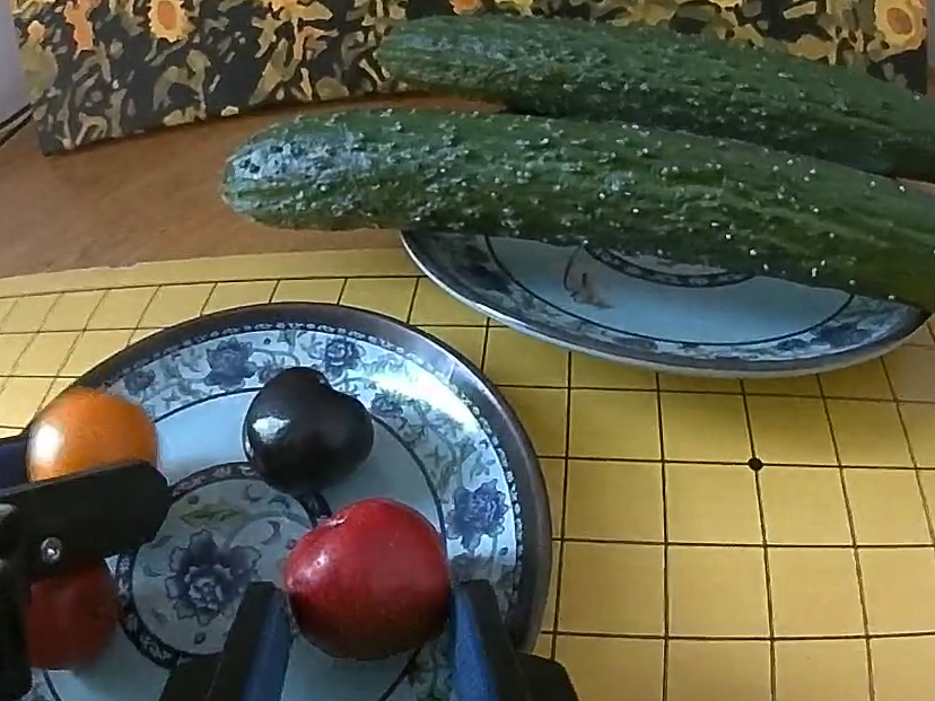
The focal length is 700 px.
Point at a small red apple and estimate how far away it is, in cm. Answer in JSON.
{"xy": [368, 592], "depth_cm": 11.7}
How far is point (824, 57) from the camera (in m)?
0.250
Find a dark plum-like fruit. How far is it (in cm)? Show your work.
Pixel: (307, 427)
Edge pixels: (253, 398), (352, 472)
Span in the image = √((352 - 253)² + (472 - 398)²) = 124 px
True span ≈ 2.8 cm
Distance from the camera = focal length · true span / span in the image = 700 · 2.8 / 124 = 15.8 cm
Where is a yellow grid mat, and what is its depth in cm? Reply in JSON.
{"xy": [766, 568], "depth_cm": 13.5}
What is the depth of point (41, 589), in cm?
13.1
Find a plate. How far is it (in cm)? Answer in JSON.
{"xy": [490, 455], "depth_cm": 15.4}
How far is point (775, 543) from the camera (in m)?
0.138
